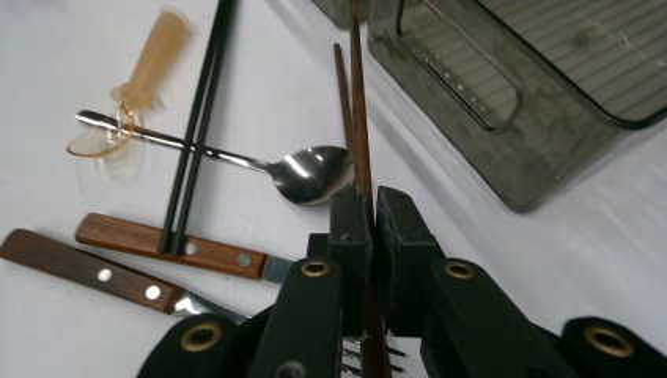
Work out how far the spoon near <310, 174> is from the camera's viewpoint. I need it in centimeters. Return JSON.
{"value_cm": 17.5}

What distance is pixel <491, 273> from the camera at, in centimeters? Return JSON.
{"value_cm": 16.6}

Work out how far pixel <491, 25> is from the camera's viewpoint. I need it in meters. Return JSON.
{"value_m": 0.134}

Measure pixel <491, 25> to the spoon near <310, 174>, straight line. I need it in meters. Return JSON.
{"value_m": 0.102}

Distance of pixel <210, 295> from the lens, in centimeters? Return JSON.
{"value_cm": 16.5}

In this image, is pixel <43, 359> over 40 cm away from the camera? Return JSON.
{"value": false}

